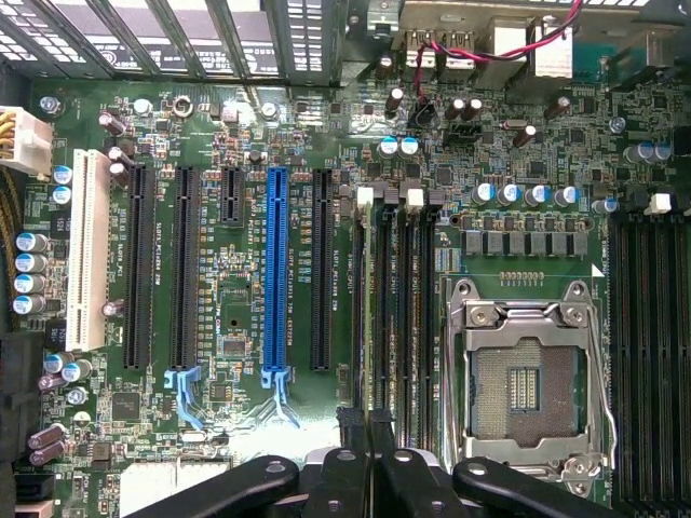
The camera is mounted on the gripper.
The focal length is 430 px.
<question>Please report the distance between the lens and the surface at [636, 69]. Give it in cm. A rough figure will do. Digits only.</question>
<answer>19</answer>
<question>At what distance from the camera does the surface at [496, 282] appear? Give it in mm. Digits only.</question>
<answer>202</answer>
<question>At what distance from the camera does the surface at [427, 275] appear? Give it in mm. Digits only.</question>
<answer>199</answer>
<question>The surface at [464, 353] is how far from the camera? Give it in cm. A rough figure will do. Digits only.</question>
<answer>19</answer>
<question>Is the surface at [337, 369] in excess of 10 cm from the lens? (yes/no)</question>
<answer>yes</answer>
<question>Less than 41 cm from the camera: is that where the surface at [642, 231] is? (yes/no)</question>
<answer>yes</answer>
